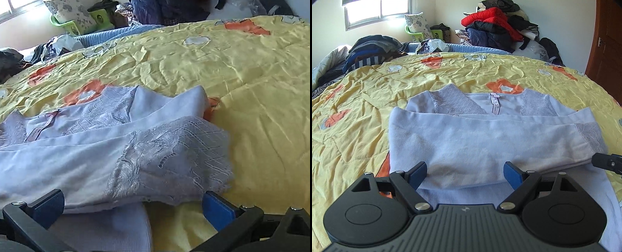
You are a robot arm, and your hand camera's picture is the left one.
Q1. Say the depth of the spot at <224, 82>.
A1. 0.299 metres

Q2. how far away is the spot at <224, 82> from the spot at <276, 8>
A2. 1.496 metres

Q3. Between the spot at <100, 33> and the spot at <276, 8>, how much farther out is the latter?
A3. 0.484 metres

Q4. Camera-to-spot at <79, 230> range?
A4. 0.153 metres

Q5. Depth reading at the spot at <303, 163>?
A5. 0.161 metres

Q6. How far from the spot at <156, 25> is the spot at <100, 33>?
A6. 0.256 metres

Q7. What depth would a depth sensor at the camera report for the spot at <156, 25>?
A7. 0.664 metres

